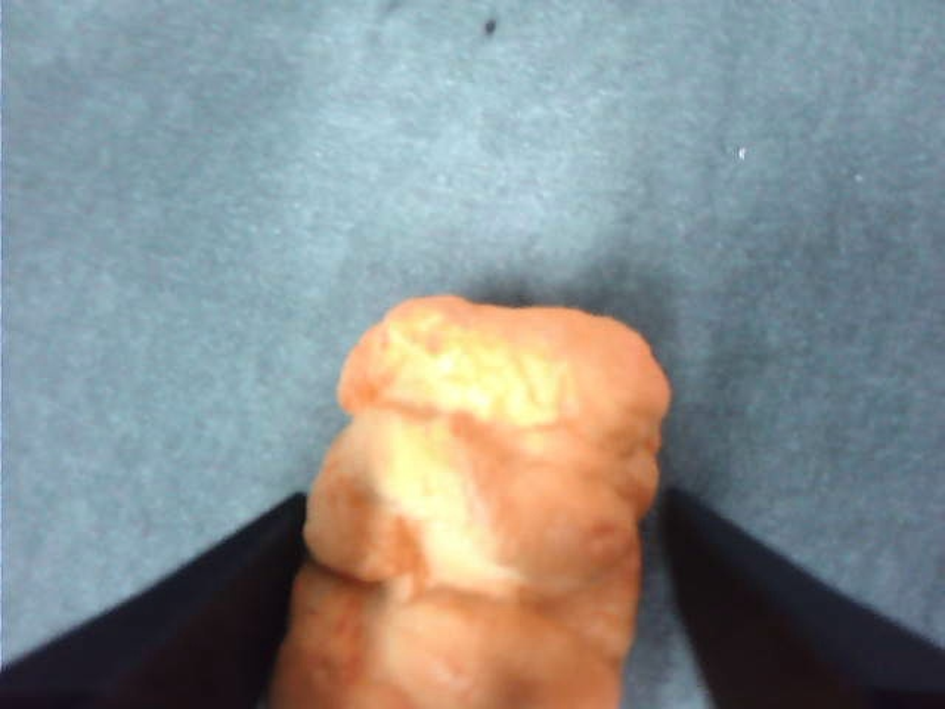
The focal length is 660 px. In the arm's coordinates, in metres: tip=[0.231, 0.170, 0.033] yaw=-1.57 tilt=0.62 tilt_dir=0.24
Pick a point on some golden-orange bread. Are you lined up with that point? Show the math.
Golden-orange bread: pixel (483, 488)
Where the gripper would land if it went straight down: (489, 512)
Gap right in the picture ≈ 0.004 m
Gap up in the picture ≈ 0.004 m
Picture right, in the arm's axes = (cos(yaw), sin(yaw)) = (cos(-1.57), sin(-1.57)) = (0.001, -1.000)
Picture up, in the arm's axes = (-sin(yaw), cos(yaw)) = (1.000, 0.001)
Move = gap right × picture right + gap up × picture up = 0.004 × (0.001, -1.000) + 0.004 × (1.000, 0.001) = (0.004, -0.004) m
Target = tip + move = (0.231, 0.170) + (0.004, -0.004) = (0.235, 0.166) m
Length of the move = √(0.004² + (-0.004)²) = 0.006 m
Lined up (within 0.02 m)? 0.006 < 0.02, so yes
